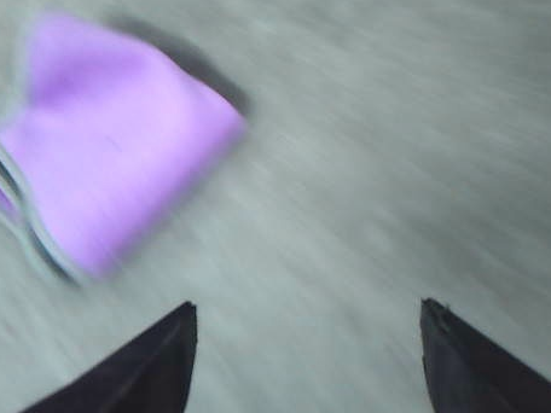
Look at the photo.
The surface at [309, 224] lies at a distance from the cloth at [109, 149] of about 10.6 centimeters.
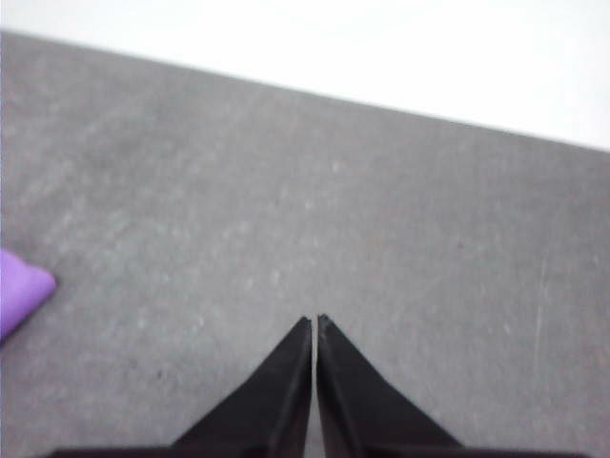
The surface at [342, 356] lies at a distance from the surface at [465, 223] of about 47.8 centimeters.
